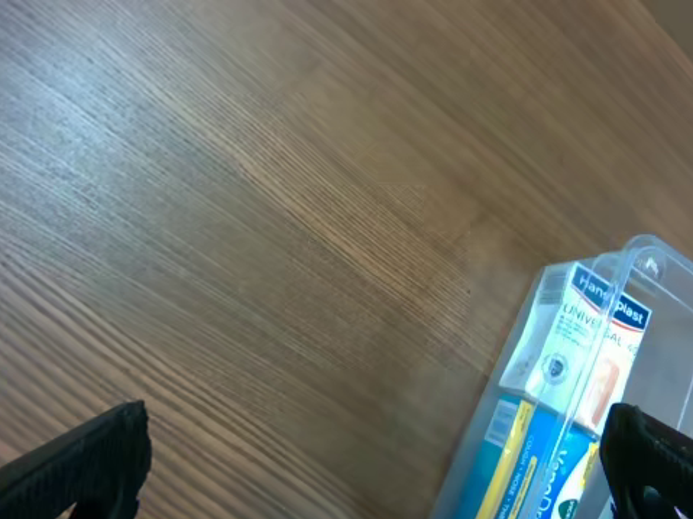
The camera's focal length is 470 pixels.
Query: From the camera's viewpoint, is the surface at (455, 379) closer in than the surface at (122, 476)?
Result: nope
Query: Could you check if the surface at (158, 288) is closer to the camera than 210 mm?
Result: nope
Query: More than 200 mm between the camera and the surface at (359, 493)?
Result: yep
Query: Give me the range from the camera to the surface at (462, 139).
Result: approximately 368 mm
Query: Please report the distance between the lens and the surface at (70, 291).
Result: approximately 284 mm
